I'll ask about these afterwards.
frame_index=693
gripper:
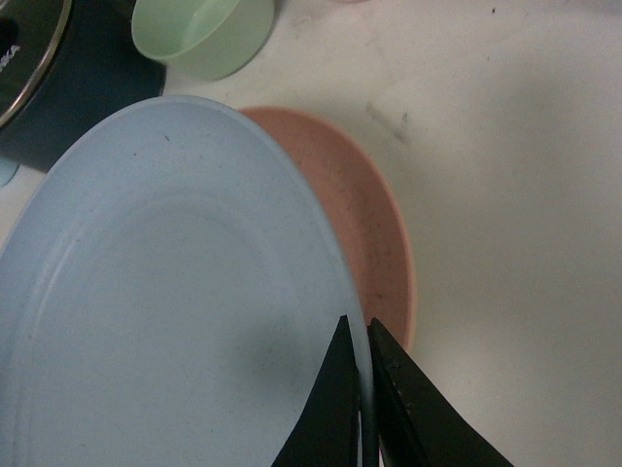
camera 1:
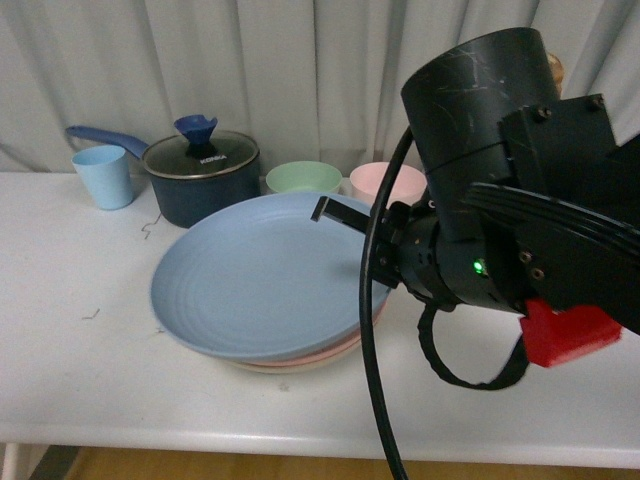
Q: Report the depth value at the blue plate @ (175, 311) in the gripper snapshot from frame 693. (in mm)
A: Its depth is about 140 millimetres.
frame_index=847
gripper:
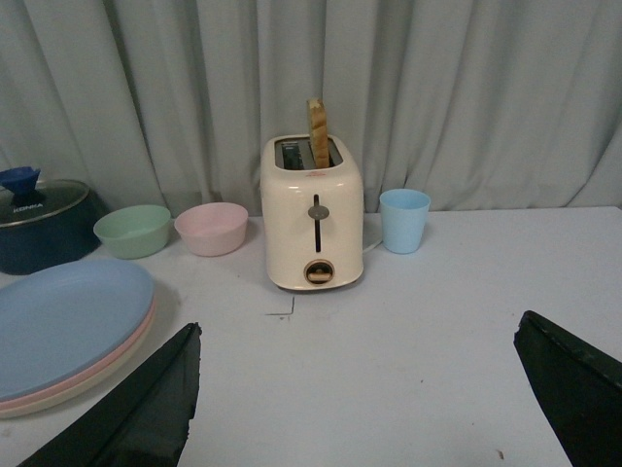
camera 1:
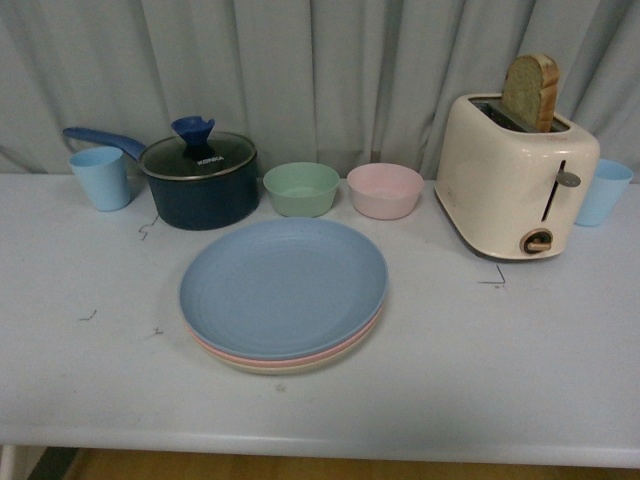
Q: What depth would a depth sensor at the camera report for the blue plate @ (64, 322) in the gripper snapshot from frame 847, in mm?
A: Roughly 483 millimetres.
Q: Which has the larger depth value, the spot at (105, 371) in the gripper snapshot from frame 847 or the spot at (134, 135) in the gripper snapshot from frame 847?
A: The spot at (134, 135) in the gripper snapshot from frame 847 lies farther out.
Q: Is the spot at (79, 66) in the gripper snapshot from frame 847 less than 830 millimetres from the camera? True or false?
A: true
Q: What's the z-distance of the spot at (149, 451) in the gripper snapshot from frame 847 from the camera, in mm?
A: It's about 74 millimetres away.
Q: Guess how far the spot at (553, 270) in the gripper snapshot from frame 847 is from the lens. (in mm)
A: I'd estimate 565 millimetres.
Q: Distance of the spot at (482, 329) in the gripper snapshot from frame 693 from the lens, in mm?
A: Roughly 187 millimetres.
